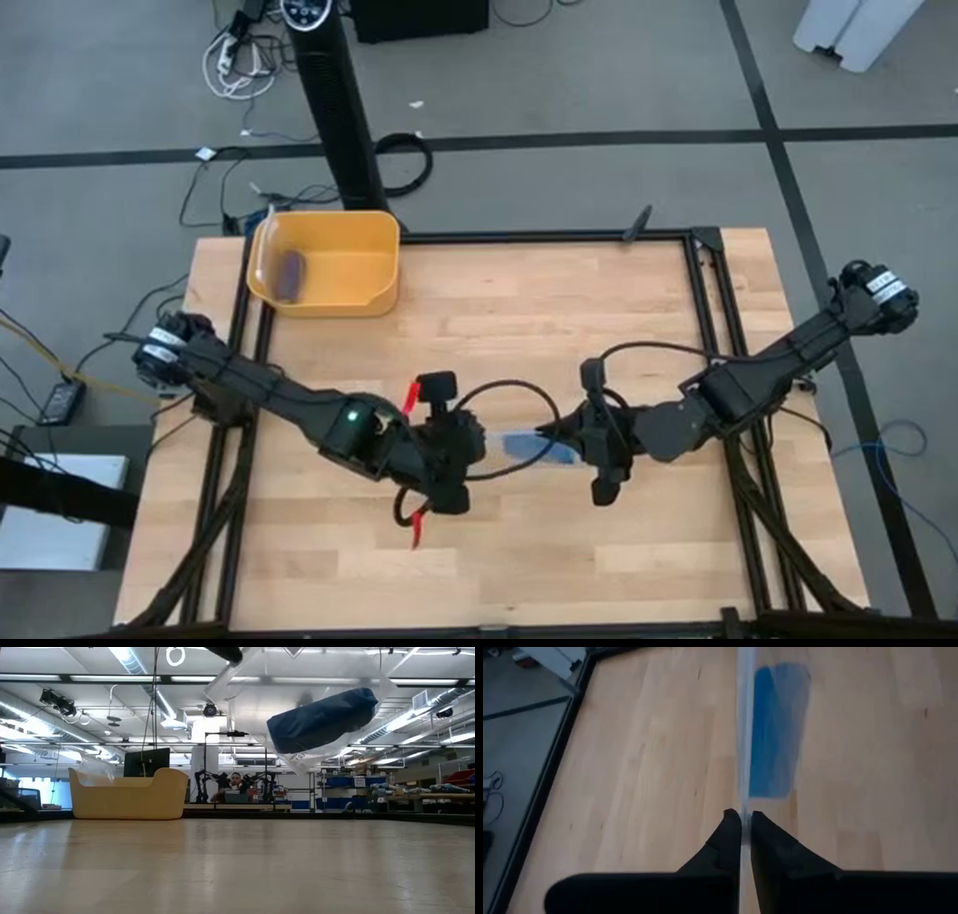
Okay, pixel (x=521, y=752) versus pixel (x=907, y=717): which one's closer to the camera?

Pixel (x=907, y=717).

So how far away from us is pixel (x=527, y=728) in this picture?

~202.2 centimetres.

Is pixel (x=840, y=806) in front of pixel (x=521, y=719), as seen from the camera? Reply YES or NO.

YES.

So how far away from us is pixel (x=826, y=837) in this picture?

~27.7 centimetres.

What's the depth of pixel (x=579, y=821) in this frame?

~41.5 centimetres.

